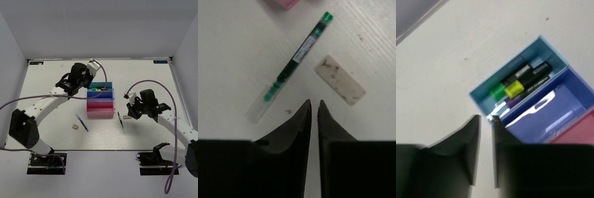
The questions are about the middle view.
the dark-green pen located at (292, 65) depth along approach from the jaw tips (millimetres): 67
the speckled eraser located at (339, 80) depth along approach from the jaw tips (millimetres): 56
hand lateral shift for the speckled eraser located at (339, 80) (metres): 0.022 to the right
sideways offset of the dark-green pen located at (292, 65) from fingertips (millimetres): 26 to the left
